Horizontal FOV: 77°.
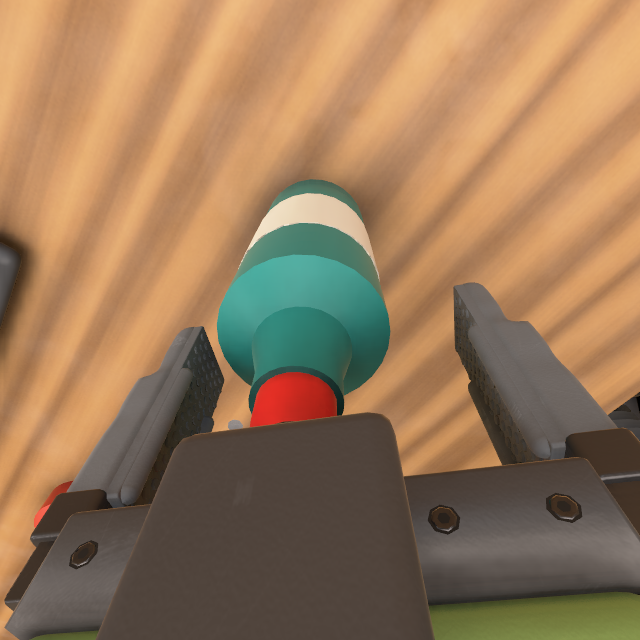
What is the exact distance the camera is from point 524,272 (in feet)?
0.85

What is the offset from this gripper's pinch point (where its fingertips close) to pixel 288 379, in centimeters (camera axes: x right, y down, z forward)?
(-1.2, 0.9, -5.7)

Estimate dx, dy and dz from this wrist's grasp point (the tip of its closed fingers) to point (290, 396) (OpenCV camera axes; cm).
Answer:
(-1.1, 1.2, -6.3)

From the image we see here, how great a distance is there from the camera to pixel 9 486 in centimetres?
37.3

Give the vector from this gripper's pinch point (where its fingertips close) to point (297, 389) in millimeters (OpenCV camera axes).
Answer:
(-10, 11, -61)

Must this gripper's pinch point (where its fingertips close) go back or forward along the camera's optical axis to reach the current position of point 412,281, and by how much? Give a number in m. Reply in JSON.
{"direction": "forward", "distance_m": 0.106}

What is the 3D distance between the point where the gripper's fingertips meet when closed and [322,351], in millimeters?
47

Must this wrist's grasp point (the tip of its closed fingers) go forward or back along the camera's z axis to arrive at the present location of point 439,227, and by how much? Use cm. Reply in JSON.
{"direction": "forward", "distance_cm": 8.8}

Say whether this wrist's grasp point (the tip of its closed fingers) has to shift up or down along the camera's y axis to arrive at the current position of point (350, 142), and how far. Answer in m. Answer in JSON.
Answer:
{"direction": "up", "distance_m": 0.105}

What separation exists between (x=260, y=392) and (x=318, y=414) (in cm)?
1.8

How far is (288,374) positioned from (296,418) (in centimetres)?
1.4

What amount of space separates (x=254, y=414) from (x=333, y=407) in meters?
0.02

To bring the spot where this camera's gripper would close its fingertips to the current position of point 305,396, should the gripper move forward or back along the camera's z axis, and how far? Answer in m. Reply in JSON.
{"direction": "back", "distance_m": 0.062}

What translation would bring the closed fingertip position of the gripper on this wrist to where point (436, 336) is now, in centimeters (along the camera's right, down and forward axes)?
(7.8, 0.5, 12.6)

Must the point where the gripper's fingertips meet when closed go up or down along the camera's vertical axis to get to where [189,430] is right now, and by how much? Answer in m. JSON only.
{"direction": "down", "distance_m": 0.030}

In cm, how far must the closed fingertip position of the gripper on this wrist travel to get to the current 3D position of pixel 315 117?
13.1

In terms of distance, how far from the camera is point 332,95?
0.21 metres

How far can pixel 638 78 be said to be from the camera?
8.11 inches

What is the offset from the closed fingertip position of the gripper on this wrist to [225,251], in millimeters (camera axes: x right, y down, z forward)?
(-64, -50, 98)

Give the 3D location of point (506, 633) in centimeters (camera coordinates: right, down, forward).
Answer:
(2.3, 3.8, 4.8)
